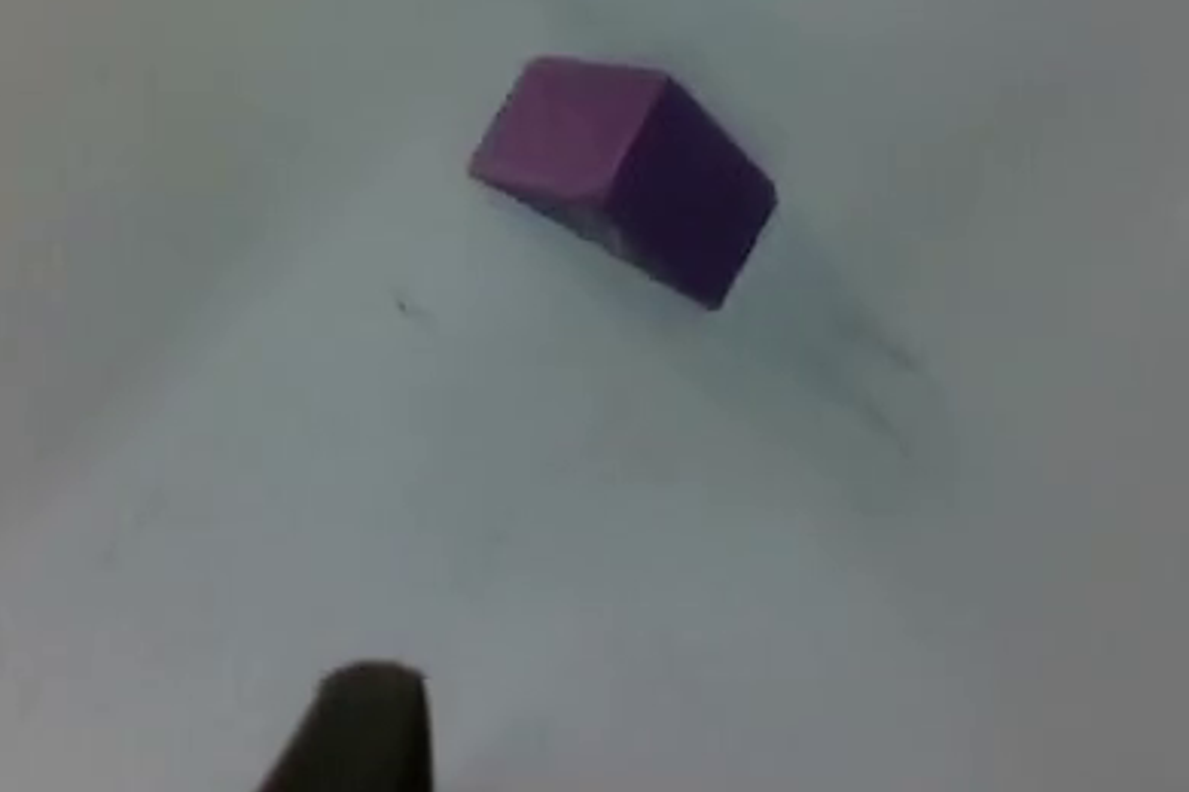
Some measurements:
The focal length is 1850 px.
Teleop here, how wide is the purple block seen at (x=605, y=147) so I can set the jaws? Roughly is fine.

The purple block seen at (x=605, y=147): about 4 centimetres.

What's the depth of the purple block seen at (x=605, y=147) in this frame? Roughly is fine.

Looks like 36 centimetres.

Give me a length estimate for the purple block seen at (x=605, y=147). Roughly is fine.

About 6 centimetres.

